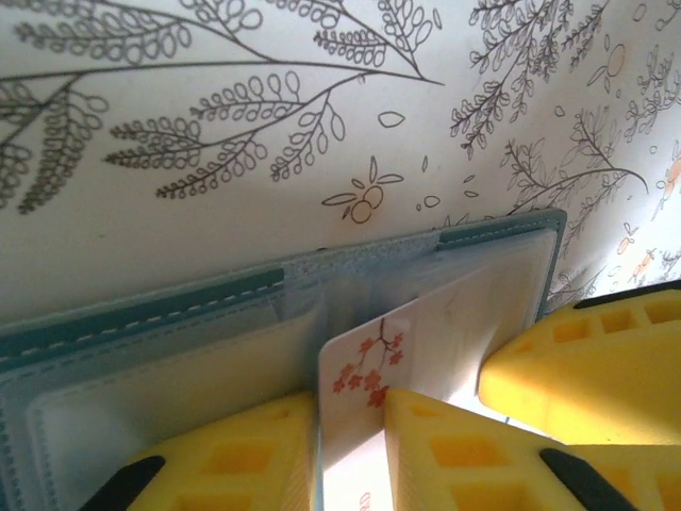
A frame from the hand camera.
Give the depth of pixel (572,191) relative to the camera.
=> 5.3 inches
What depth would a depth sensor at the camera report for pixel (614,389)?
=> 4.1 inches
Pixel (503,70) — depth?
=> 3.7 inches
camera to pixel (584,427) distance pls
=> 4.3 inches
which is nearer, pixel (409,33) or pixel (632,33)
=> pixel (409,33)
